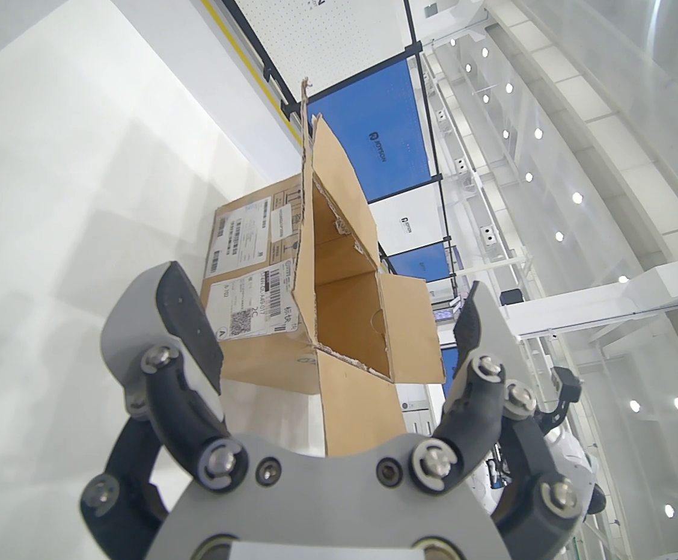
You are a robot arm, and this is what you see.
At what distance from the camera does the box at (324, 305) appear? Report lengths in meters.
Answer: About 0.644 m.
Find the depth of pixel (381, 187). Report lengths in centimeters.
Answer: About 332.9 cm.
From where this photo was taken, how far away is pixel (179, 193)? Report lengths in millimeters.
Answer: About 356 mm.
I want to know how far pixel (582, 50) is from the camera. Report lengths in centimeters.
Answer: About 474.9 cm.
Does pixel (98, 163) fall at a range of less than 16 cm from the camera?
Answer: No.
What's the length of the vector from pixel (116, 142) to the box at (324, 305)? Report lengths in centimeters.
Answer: About 46.2 cm.
